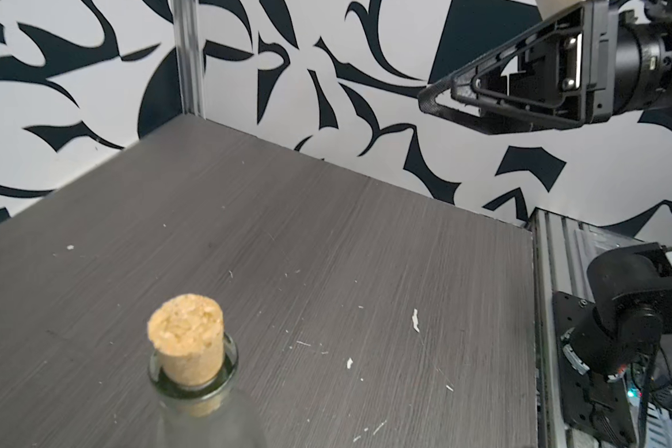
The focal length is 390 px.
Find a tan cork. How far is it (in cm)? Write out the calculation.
Pixel: (187, 322)
Opposite edges: (150, 341), (222, 340)
Span in the image = sqrt((222 - 150)^2 + (341 - 340)^2) = 72 px
True span: about 2.4 cm
Distance from the camera = focal length * true span / span in the image = 390 * 2.4 / 72 = 13.0 cm
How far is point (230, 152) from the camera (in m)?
0.747
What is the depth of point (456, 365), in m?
0.458
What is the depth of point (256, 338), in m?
0.446
